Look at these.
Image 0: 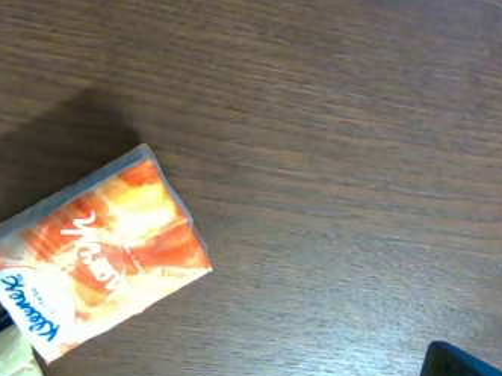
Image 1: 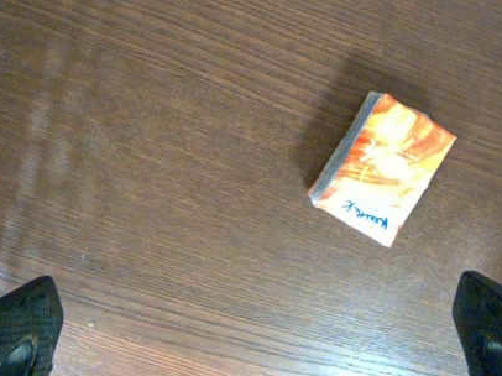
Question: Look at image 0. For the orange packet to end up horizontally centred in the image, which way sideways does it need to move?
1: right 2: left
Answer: 1

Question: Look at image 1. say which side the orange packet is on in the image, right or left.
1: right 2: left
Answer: 1

